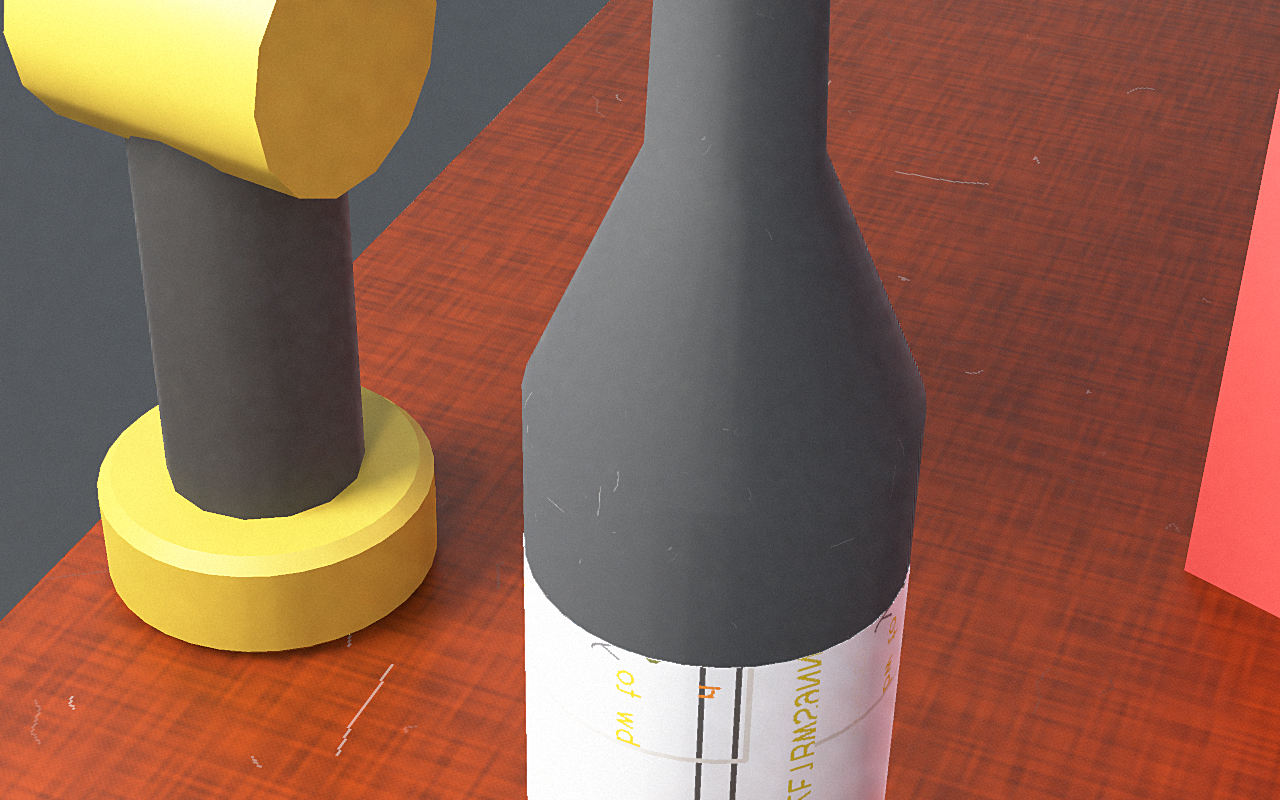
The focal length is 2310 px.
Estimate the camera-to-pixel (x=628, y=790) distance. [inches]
17.6 inches.
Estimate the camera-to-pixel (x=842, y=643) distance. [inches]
16.9 inches.
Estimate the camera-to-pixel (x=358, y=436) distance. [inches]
25.8 inches.
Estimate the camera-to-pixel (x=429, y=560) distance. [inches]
26.4 inches.
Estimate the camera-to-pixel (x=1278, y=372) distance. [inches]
24.8 inches.
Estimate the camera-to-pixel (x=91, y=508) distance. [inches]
80.0 inches.
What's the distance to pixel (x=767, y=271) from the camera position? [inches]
15.5 inches.
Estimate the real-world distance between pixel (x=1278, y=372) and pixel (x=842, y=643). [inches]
9.8 inches.
